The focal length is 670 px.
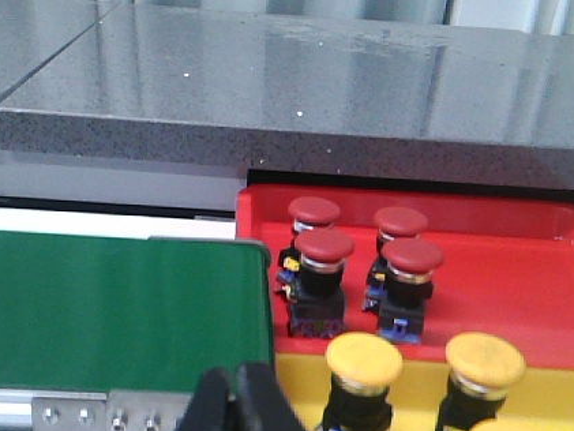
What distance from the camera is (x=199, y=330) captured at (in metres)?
0.343

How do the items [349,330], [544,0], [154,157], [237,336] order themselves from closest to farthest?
[237,336] < [349,330] < [154,157] < [544,0]

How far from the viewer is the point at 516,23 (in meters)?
1.187

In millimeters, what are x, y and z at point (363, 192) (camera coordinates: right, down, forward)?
(68, -20, 615)

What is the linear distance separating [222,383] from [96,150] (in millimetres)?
507

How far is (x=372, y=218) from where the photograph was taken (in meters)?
0.623

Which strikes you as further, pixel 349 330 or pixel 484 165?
pixel 484 165

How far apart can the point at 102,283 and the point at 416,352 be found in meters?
0.191

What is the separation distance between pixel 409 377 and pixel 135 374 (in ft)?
0.574

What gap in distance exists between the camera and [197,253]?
0.416m

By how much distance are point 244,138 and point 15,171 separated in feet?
0.694

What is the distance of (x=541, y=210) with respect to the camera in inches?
24.73

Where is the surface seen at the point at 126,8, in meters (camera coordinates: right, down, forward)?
(-0.252, -0.323, 1.047)

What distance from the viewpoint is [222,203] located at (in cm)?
62.0

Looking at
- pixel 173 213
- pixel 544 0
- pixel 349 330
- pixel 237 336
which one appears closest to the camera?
pixel 237 336

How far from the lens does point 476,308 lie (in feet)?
1.696

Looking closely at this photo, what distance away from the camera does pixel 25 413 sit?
0.965 feet

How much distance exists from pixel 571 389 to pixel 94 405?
280 millimetres

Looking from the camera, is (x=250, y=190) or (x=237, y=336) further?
(x=250, y=190)

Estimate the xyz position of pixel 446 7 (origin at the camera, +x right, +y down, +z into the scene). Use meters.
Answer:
(0.273, -0.358, 1.206)

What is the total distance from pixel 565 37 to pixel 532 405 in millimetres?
871

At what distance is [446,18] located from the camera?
1207mm
